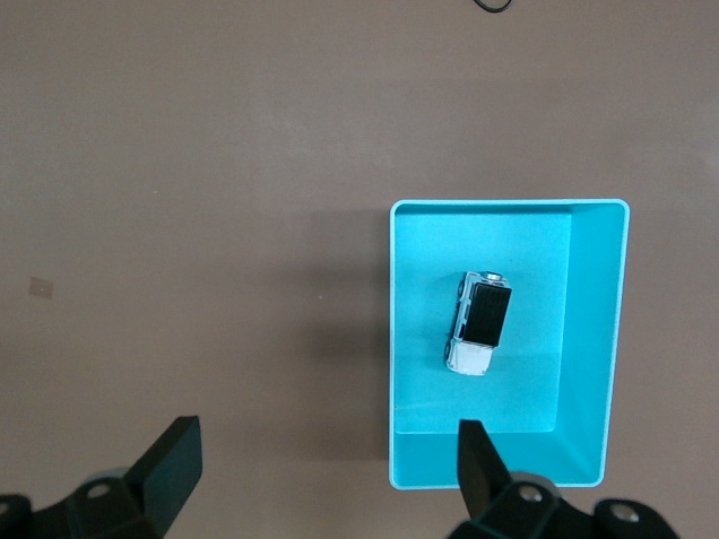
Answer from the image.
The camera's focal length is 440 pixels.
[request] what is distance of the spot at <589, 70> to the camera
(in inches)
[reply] 20.1
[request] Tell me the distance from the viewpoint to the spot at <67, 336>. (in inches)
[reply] 22.1
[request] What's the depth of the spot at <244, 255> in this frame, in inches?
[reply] 21.4
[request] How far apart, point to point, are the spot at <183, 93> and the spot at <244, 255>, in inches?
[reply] 8.0
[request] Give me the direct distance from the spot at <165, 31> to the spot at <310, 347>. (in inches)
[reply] 16.3
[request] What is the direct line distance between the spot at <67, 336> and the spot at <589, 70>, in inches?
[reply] 28.5
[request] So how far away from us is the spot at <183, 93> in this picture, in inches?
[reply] 20.3
